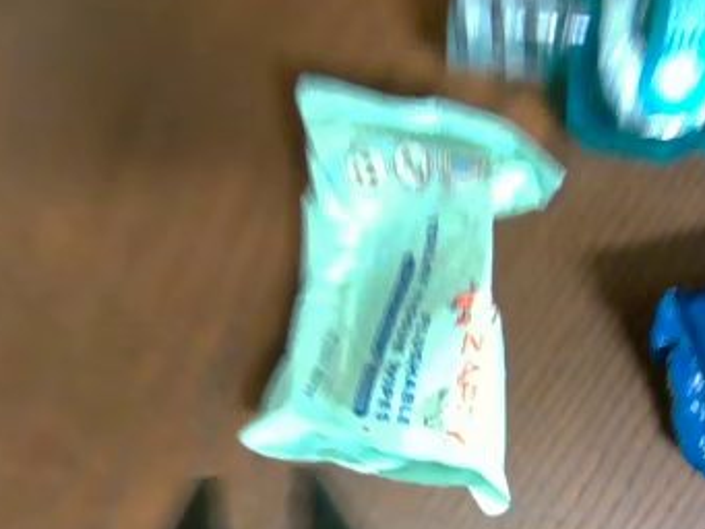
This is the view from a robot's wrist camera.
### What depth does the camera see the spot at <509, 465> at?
24.1 centimeters.

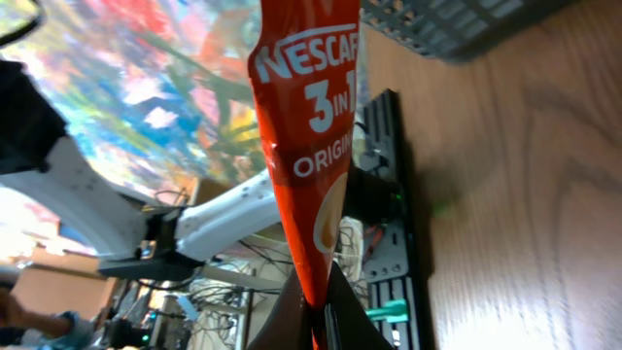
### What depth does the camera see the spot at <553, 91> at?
31.3 centimeters.

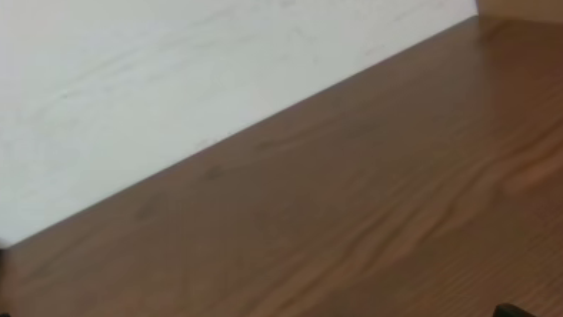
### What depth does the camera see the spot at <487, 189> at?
37.5 centimeters.

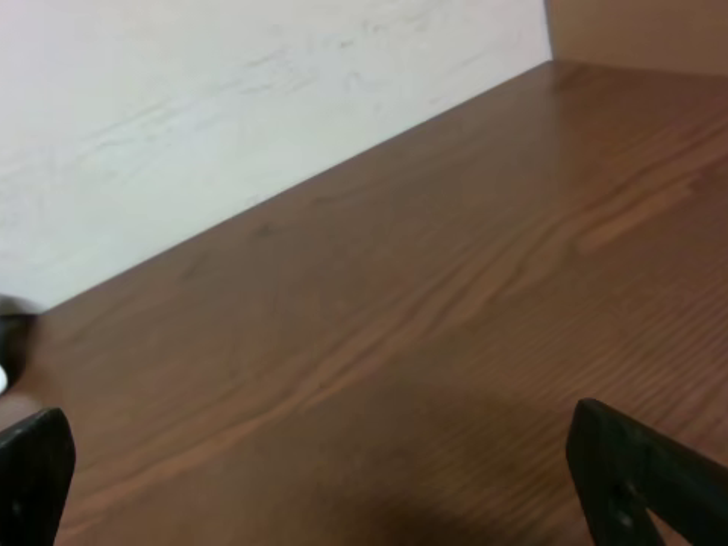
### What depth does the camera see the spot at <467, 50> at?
63.3 centimeters.

